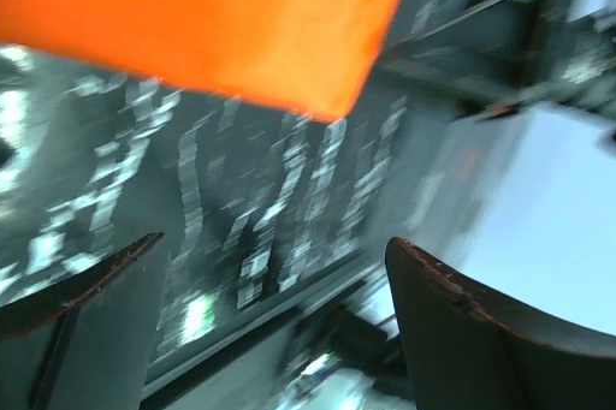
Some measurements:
> So how far away from us is the orange cloth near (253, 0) in this picture? Use a full sentence.
The camera's distance to the orange cloth comes out to 7 inches.
